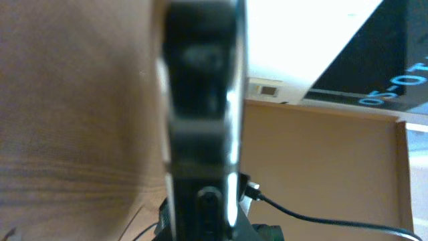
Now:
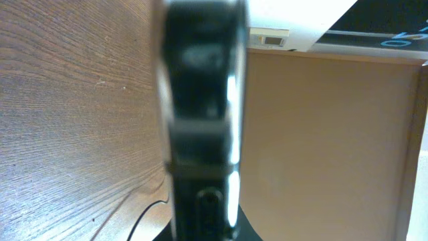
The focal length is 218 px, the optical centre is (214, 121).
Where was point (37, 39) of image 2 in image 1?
[119, 22]
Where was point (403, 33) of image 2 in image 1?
[375, 92]
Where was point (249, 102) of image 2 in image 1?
[246, 146]
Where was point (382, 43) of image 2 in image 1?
[359, 101]
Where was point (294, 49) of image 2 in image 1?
[286, 102]
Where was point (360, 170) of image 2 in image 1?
[357, 219]
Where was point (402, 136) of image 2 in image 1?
[391, 185]
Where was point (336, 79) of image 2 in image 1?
[324, 130]
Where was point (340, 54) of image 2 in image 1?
[326, 109]
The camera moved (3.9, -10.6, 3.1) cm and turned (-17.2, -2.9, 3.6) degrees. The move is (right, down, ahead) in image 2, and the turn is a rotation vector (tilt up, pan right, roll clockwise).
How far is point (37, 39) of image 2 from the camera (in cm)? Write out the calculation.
Same point in image 1: (119, 22)
Lens distortion: small
Without the rotation = (119, 22) rotated by (17.2, 2.9, -3.6) degrees = (104, -61)
Disparity in y = -61 - 39 = -100 px
Pixels from centre = -61 - 121 = -182 px
Depth = (focal length · move down - pixels from centre · move ahead) / disparity = (218 · (-10.6) - (-182) · 3.1) / (-100) = (-2310.8 - (-564.2)) / (-100) = -1746.6 / (-100) = 17.5 cm
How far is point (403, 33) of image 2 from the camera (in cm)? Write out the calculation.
Same point in image 1: (375, 92)
Lens distortion: small
Without the rotation = (375, 92) rotated by (17.2, 2.9, -3.6) degrees = (406, 5)
Disparity in y = 5 - 33 = -28 px
Pixels from centre = 5 - 121 = -116 px
Depth = (focal length · move down - pixels from centre · move ahead) / disparity = (218 · (-10.6) - (-116) · 3.1) / (-28) = (-2310.8 - (-359.6)) / (-28) = -1951.2 / (-28) = 69.7 cm
